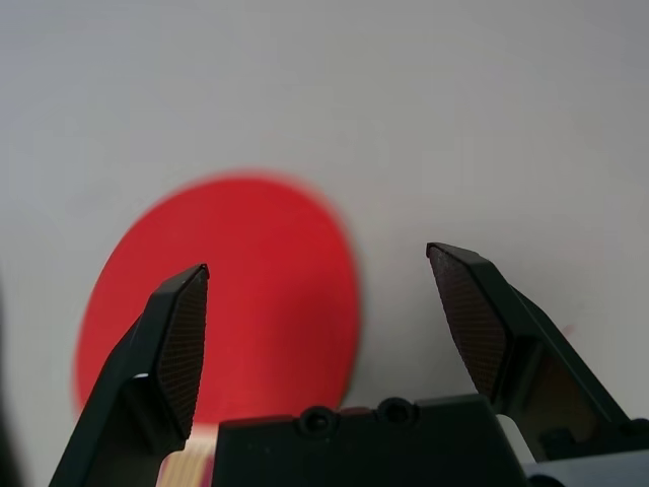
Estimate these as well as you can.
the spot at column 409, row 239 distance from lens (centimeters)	23.0
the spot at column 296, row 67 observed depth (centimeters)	29.4
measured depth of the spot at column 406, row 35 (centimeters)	29.8
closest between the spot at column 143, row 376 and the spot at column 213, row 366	spot at column 143, row 376
